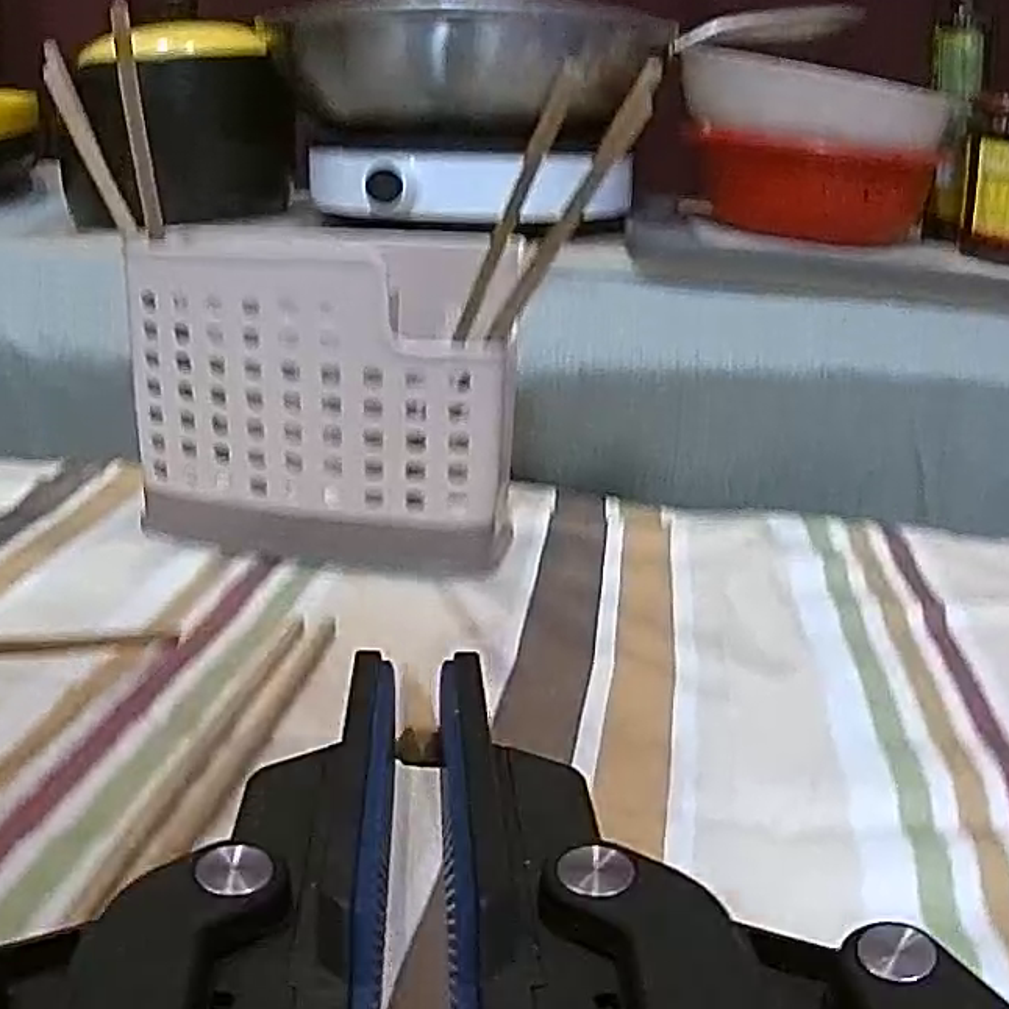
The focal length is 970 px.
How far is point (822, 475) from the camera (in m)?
0.55
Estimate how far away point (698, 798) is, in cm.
28.3
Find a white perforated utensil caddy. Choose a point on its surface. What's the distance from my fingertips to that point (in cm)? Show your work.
Where the fingertips would meet: pixel (429, 710), depth ≈ 12.9 cm
White perforated utensil caddy: pixel (308, 400), depth ≈ 43.1 cm
Ahead = object depth − fingertip depth = 43.1 − 12.9 = 30.2 cm
Right of the fingertips ≈ -5.2 cm
Down from the fingertips ≈ -5.7 cm
Total distance = √(ahead² + right² + down²) = √(30.2² + (-5.2)² + (-5.7)²) = 31.2 cm
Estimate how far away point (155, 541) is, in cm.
46.7
